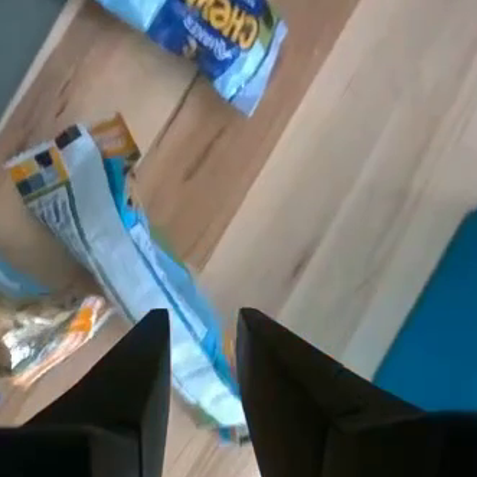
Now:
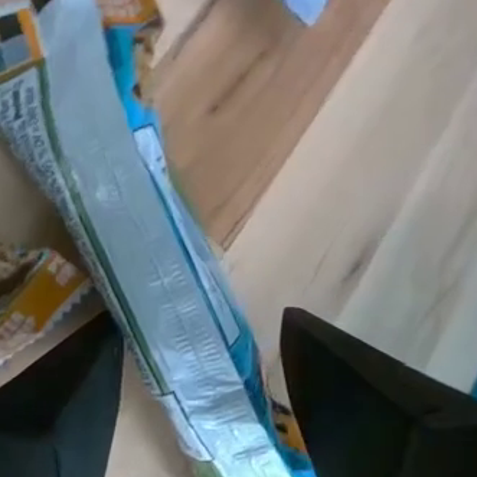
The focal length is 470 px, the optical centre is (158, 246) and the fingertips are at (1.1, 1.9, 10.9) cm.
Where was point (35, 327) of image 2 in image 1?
[83, 337]
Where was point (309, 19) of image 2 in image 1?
[249, 111]
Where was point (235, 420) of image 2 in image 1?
[207, 381]
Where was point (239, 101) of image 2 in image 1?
[206, 167]
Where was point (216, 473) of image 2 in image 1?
[203, 410]
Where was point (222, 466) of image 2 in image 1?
[205, 406]
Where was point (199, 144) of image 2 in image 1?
[179, 203]
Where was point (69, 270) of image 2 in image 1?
[99, 303]
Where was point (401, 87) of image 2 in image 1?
[332, 130]
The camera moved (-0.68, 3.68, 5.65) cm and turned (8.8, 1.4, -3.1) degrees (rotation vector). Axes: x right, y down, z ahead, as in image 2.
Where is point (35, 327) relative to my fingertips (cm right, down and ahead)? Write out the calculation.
Same point in image 1: (83, 337)
Lens distortion: small
Without the rotation = (83, 337) rotated by (-8.8, -1.4, 3.1) degrees = (61, 411)
Disparity in y = 411 - 327 = 84 px
Pixels from centre = 411 - 246 = 165 px
Depth = (focal length · move down - pixels from centre · move ahead) / disparity = (470 · 3.68 - 165 · 5.65) / 84 = (1729.6 - 932.25) / 84 = 797.35 / 84 = 9.5 cm
Right of the camera = (x - centre x) · depth / focal length = (35 - 158) · 9.5 / 470 = -2.5 cm
Down from the camera = (y - centre y) · depth / focal length = (327 - 246) · 9.5 / 470 = 1.6 cm
From the fingertips = (right, down, depth) - fingertips = (-2.5, 1.6, 9.5) - (1.1, 1.9, 10.9) = (-3.6, -0.3, -1.4) cm
If I closed now, would that point be between the fingertips? maybe
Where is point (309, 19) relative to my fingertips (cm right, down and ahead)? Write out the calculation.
Same point in image 1: (249, 111)
Lens distortion: small
Without the rotation = (249, 111) rotated by (-8.8, -1.4, 3.1) degrees = (240, 191)
Disparity in y = 191 - 19 = 172 px
Pixels from centre = 191 - 246 = -55 px
Depth = (focal length · move down - pixels from centre · move ahead) / disparity = (470 · 3.68 - (-55) · 5.65) / 172 = (1729.6 - (-310.75)) / 172 = 2040.35 / 172 = 11.9 cm
Right of the camera = (x - centre x) · depth / focal length = (309 - 158) · 11.9 / 470 = 3.8 cm
Down from the camera = (y - centre y) · depth / focal length = (19 - 246) · 11.9 / 470 = -5.7 cm
From the fingertips = (right, down, depth) - fingertips = (3.8, -5.7, 11.9) - (1.1, 1.9, 10.9) = (2.7, -7.6, 1.0) cm
If I closed now, would that point be between the fingertips? no
